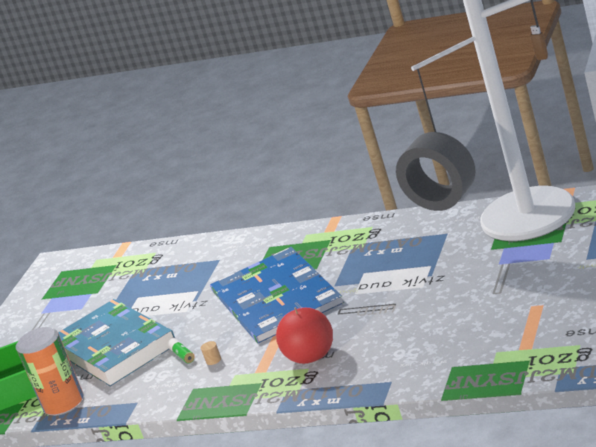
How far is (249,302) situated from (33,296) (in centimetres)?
46.4

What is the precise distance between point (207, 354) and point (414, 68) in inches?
20.65

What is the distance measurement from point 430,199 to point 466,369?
32.2 centimetres

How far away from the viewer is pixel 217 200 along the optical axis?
466.9 cm

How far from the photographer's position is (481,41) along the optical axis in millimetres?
2490

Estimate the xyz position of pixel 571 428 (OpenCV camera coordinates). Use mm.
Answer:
(534, 401, 3285)

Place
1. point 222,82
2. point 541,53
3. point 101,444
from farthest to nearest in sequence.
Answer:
point 222,82 > point 101,444 > point 541,53

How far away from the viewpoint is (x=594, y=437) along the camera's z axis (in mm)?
3239

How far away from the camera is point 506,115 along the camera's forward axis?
2547 millimetres

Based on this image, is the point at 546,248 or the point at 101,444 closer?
the point at 546,248

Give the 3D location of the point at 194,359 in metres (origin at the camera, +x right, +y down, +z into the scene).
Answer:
(-0.158, 0.206, 2.547)

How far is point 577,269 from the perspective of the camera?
2.459m

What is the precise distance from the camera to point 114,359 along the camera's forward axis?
2.567 meters

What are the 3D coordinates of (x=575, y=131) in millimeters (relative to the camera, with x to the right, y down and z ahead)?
(684, -227, 4138)

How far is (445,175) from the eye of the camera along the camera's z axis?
4.325 metres

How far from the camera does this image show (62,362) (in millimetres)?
2495

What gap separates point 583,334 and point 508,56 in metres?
1.565

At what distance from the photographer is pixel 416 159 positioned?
8.347ft

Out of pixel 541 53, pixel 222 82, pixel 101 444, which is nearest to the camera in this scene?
pixel 541 53

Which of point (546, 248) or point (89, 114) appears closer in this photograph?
point (546, 248)

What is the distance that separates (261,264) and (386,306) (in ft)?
0.938

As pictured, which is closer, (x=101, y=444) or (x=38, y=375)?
(x=38, y=375)

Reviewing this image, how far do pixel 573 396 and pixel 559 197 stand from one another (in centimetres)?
50.8
